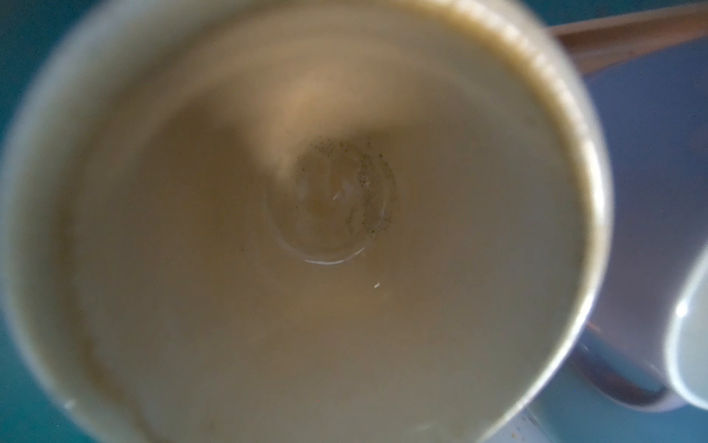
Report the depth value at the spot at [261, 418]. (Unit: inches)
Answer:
2.7in
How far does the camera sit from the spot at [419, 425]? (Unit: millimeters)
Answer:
69mm
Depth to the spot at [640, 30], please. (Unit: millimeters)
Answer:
109mm
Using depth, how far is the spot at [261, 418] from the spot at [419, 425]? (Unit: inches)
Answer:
1.7in
